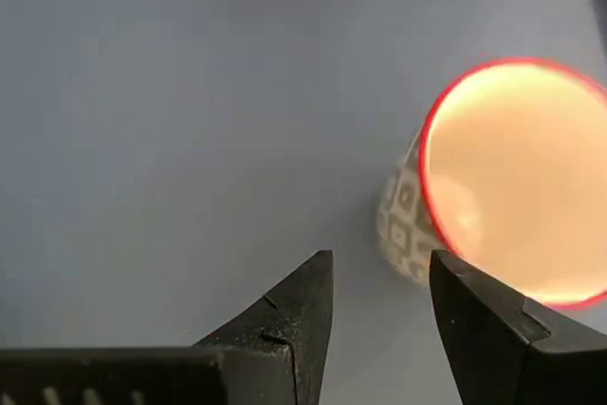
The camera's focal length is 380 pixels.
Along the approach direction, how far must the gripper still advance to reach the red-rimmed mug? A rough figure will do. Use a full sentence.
Depth-wise, along the approach, the red-rimmed mug lies in front of the fingers by 43 mm.
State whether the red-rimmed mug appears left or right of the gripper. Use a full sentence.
Horizontally, the red-rimmed mug is offset from the gripper to the right.
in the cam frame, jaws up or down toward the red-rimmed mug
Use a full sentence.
To point straight at the red-rimmed mug, the robot's hand shifts in its camera picture up.
